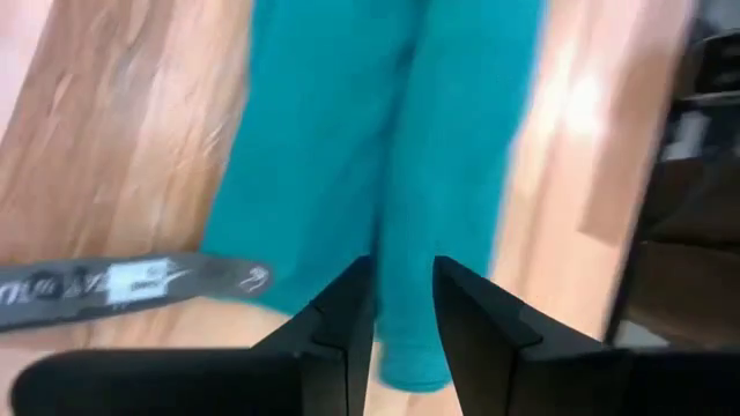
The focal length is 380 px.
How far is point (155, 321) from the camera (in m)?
0.147
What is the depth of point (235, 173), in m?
0.148
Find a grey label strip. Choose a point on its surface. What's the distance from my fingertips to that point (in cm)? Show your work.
Where the fingertips would meet: at (407, 277), depth ≈ 11.0 cm
Grey label strip: at (127, 281), depth ≈ 11.5 cm
Ahead = object depth - fingertip depth = 11.5 - 11.0 = 0.5 cm
Right of the fingertips ≈ -8.6 cm
Down from the fingertips ≈ 0.3 cm
Distance = √(ahead² + right² + down²) = √(0.5² + (-8.6)² + 0.3²) = 8.6 cm
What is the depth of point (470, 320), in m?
0.077
